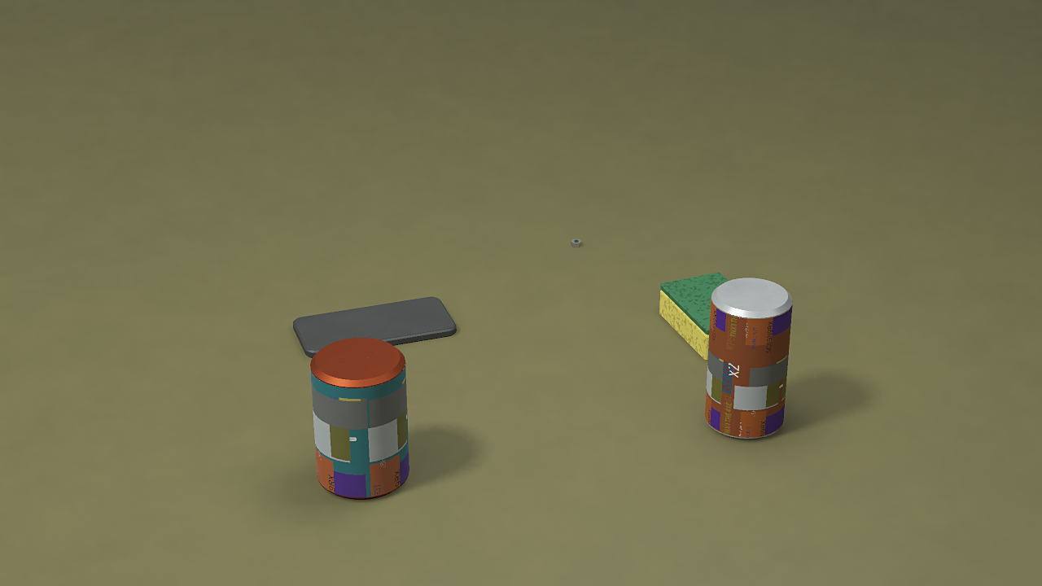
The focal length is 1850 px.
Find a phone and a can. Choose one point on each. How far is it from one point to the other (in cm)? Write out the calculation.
Phone: at (377, 324), depth ≈ 169.5 cm
Can: at (748, 358), depth ≈ 149.5 cm
Gap in the image plane ≈ 31.7 cm
Depth gap = 169.5 − 149.5 = 20.0 cm
Total distance = √(gap in the image plane² + depth gap²) = √(31.7² + 20.0²) = 37.5 cm
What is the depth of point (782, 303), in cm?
149.1
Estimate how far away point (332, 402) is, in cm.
141.8
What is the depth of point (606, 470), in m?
1.496
